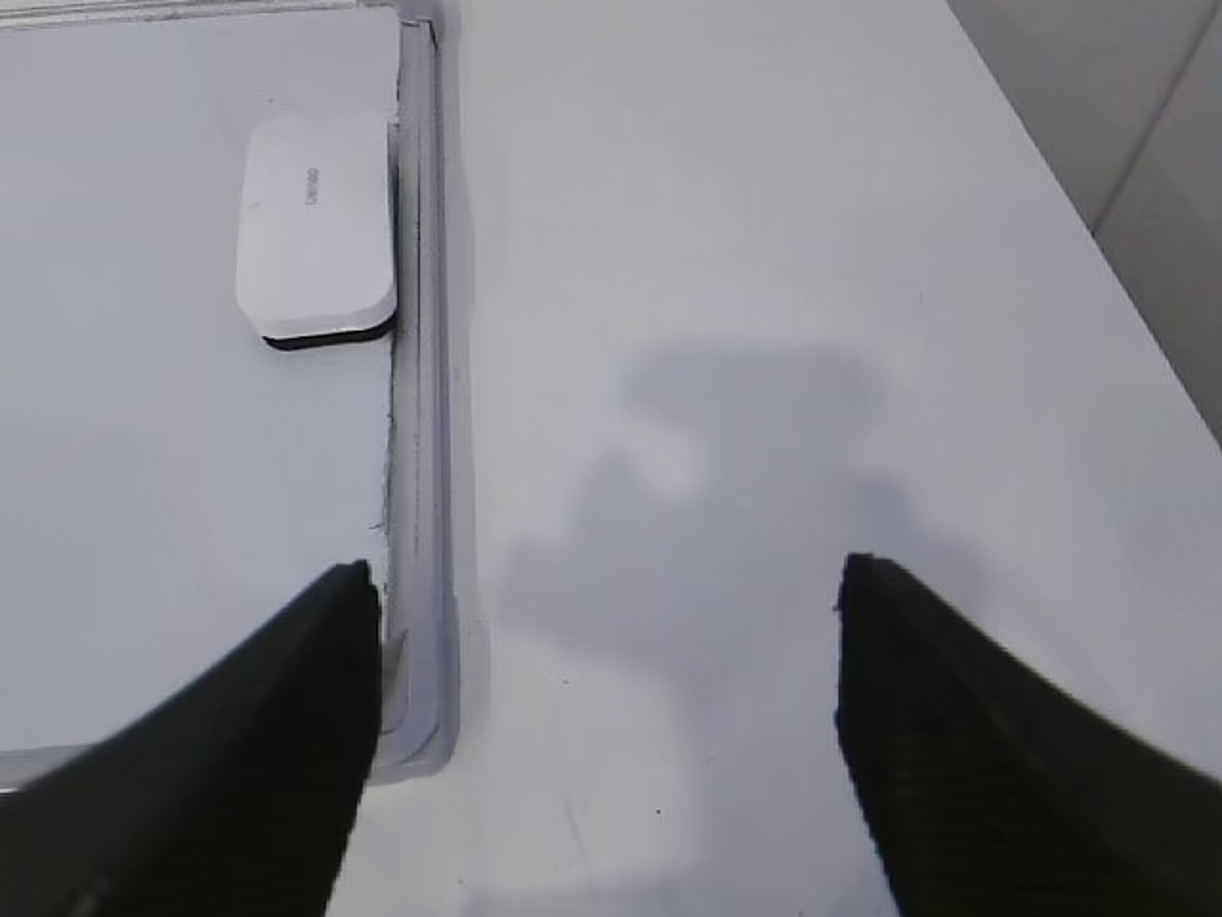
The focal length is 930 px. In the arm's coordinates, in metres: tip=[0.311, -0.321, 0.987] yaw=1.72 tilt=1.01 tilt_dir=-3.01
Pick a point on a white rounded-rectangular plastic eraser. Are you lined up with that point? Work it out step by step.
White rounded-rectangular plastic eraser: at (316, 230)
Where the gripper would land if lowered straight down: (589, 858)
Offset right in the image ≈ -0.113 m
Offset up in the image ≈ 0.245 m
Image right, in the arm's axes = (cos(yaw), sin(yaw)) = (cos(1.72), sin(1.72)) = (-0.149, 0.989)
Image up, in the arm's axes = (-sin(yaw), cos(yaw)) = (-0.989, -0.149)
Move = offset right × image right + offset up × image up = -0.113 × (-0.149, 0.989) + 0.245 × (-0.989, -0.149) = (-0.225, -0.148) m
Target = tip + move = (0.311, -0.321) + (-0.225, -0.148) = (0.086, -0.469) m
Distance to move = √((-0.225)² + (-0.148)²) = 0.269 m
Lined up (within 0.02 m)? 0.269 ≥ 0.02, so no
